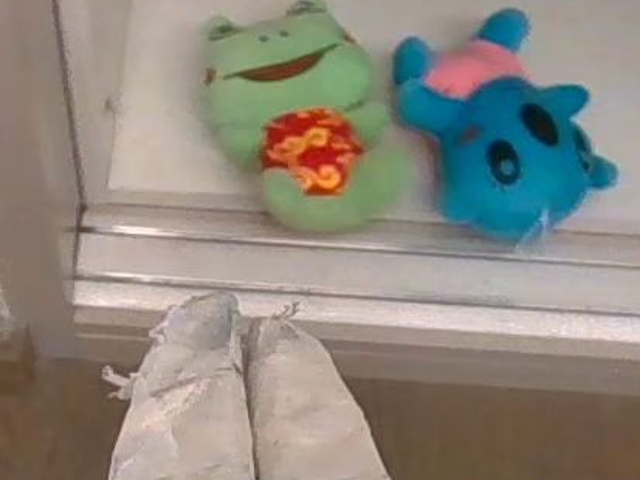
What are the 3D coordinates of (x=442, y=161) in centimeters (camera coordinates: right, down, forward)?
(8.3, -5.4, 75.9)

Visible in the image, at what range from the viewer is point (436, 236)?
801 mm

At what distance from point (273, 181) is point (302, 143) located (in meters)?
0.033

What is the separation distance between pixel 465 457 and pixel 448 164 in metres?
0.222

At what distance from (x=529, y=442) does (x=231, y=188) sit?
0.301 meters

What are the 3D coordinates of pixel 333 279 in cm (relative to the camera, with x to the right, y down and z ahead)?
(0.7, 3.0, 77.0)

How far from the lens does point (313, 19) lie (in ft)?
2.573

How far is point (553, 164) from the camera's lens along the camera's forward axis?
0.735 meters

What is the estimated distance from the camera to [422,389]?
0.810 m

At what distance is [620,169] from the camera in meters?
0.847

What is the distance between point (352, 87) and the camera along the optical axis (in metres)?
0.763

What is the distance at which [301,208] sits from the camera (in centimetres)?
73.7

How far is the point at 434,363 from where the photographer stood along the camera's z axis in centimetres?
79.7

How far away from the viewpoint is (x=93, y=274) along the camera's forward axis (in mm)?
744

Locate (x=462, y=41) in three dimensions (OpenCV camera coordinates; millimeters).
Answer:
(101, -147, 816)

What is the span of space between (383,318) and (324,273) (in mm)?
55

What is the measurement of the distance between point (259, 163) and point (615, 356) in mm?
304

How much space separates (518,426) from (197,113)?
35.2 cm
